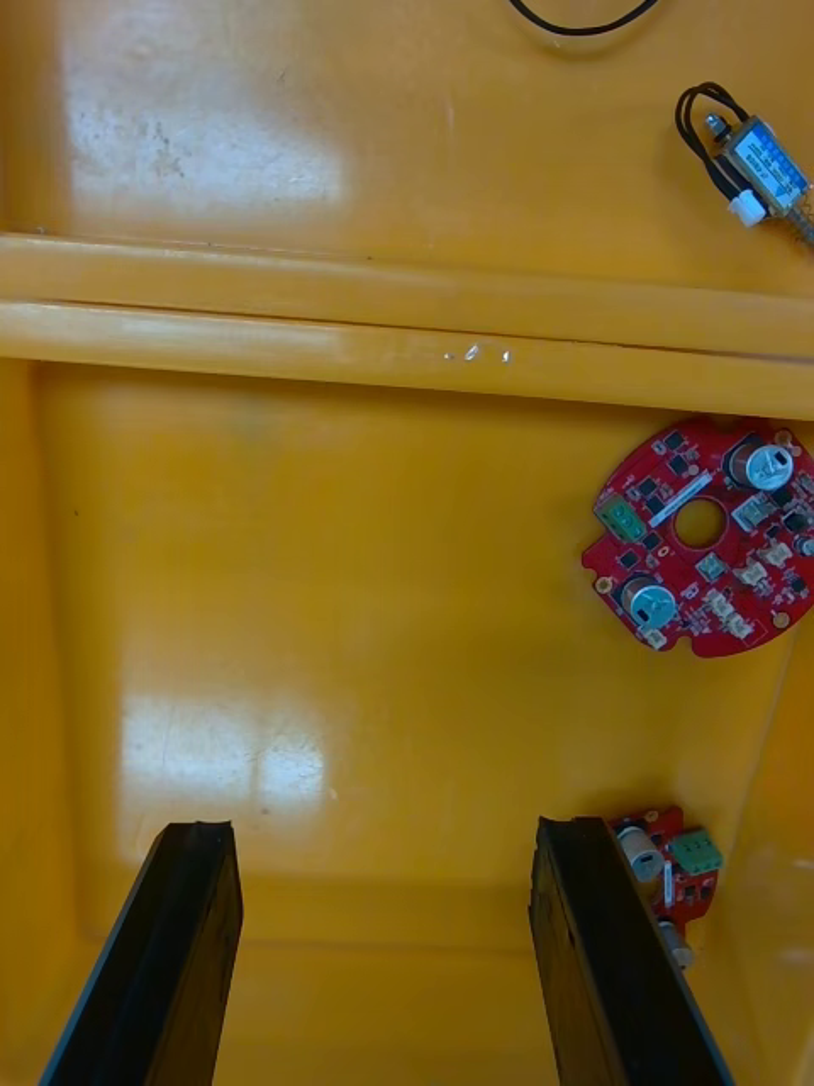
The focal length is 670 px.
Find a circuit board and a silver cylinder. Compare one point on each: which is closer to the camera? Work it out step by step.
Circuit board: at (762, 570), depth ≈ 24.9 cm
Silver cylinder: at (645, 857), depth ≈ 28.5 cm
Compare the depths: 24.9 < 28.5
Closer: circuit board
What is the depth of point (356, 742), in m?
0.284
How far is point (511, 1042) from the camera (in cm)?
28.9
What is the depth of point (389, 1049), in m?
0.283
